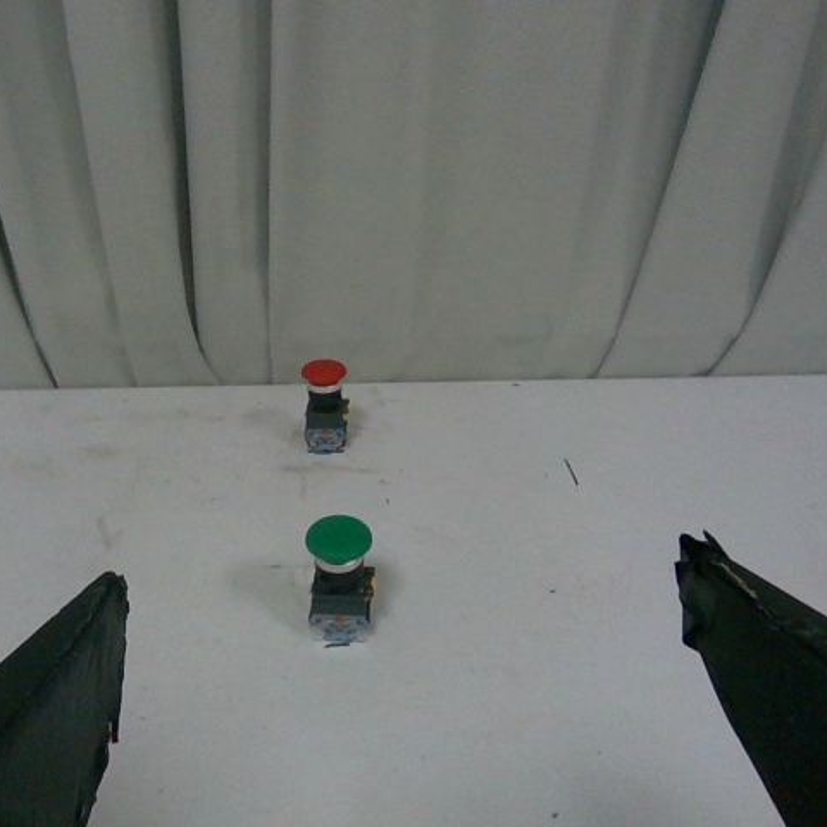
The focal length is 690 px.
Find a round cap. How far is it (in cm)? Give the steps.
Pixel: (340, 538)
Edges: (305, 540), (371, 540)
Span in pixels = 371 − 305 = 66 px
Actual span ≈ 3.8 cm
Depth = focal length × actual span ÷ span in pixels = 690 × 3.8 ÷ 66 = 39.7 cm
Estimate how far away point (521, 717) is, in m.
0.374
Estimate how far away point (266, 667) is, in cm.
40.7
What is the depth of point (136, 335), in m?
0.672
